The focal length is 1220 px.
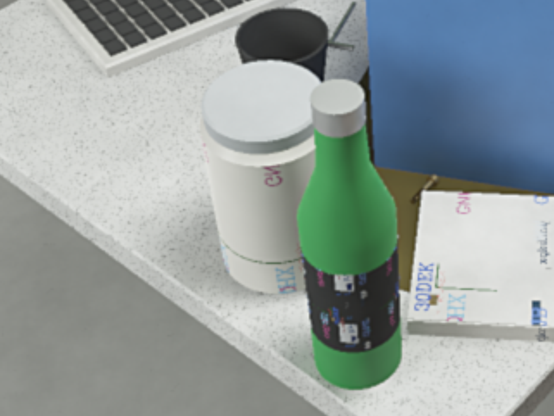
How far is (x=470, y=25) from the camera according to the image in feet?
2.752

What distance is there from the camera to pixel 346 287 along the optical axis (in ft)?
2.458

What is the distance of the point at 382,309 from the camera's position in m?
0.773

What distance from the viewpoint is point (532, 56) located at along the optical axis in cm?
84.0

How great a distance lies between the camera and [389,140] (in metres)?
0.944

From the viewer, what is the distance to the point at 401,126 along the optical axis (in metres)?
0.930

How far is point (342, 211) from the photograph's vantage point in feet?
2.343

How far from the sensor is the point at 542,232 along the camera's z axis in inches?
34.67

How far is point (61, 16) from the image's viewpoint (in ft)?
3.704
